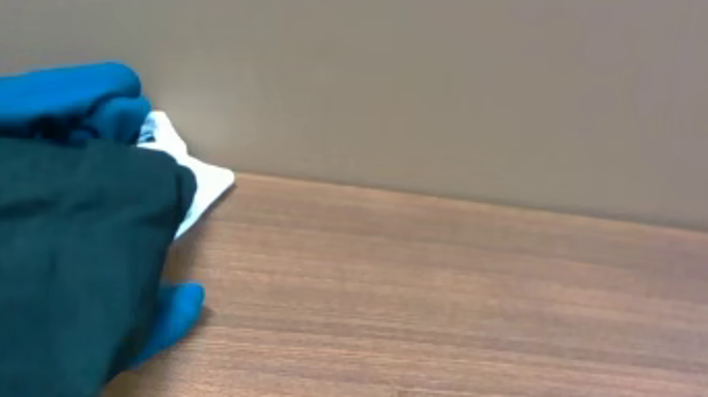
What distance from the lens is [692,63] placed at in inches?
24.14

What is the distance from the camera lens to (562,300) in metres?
0.518

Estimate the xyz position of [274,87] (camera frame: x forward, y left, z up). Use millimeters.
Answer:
(589, 71, 96)

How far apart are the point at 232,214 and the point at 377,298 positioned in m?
0.148

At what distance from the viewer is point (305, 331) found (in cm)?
41.6

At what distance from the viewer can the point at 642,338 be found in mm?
492

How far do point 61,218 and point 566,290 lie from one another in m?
0.371

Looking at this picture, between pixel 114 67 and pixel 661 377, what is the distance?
1.484 feet

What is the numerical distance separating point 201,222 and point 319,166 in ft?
0.489

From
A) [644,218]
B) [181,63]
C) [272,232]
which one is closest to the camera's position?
[272,232]

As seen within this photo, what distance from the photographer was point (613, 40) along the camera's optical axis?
0.597 metres

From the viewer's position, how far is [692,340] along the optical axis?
1.659ft

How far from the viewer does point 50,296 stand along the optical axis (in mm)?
325

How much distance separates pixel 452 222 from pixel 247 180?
0.183 metres

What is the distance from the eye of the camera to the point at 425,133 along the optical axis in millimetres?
623

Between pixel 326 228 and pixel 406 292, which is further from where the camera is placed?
pixel 326 228

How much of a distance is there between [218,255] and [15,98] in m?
0.204

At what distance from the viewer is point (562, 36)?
1.941ft

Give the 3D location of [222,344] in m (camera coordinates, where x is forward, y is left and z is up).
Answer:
(0.387, 0.078, -0.086)

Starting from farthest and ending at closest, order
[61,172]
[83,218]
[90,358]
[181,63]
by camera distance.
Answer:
[181,63]
[61,172]
[83,218]
[90,358]

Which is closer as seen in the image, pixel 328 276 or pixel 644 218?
pixel 328 276

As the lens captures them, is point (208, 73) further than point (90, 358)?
Yes

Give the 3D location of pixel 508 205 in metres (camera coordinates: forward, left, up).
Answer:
(0.662, -0.140, -0.008)
